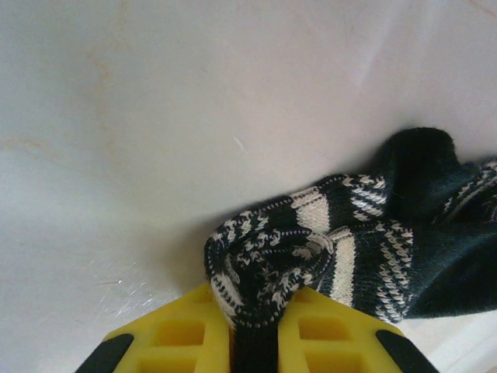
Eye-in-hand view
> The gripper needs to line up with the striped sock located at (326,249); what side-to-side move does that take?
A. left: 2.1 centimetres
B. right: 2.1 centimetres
B.
